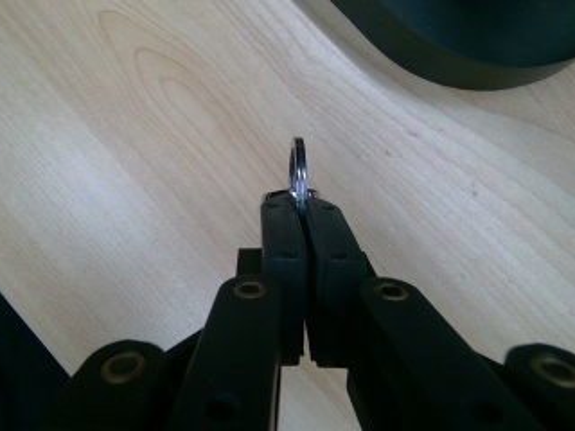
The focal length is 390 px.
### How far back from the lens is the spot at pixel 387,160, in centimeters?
About 19.9 cm

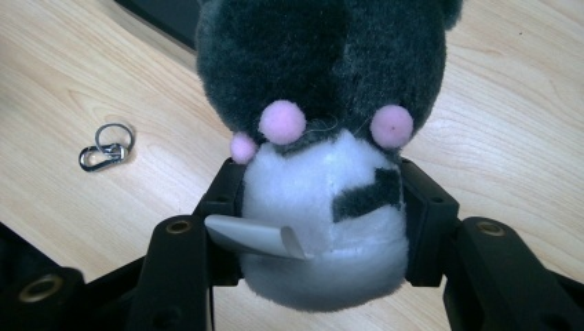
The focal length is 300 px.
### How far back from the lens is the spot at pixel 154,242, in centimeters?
About 6.7 cm

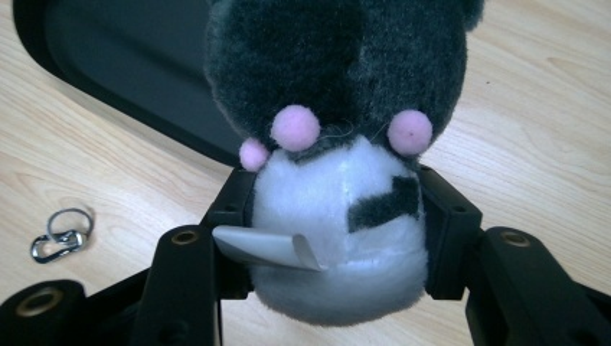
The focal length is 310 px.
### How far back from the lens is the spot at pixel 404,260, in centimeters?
About 7.6 cm

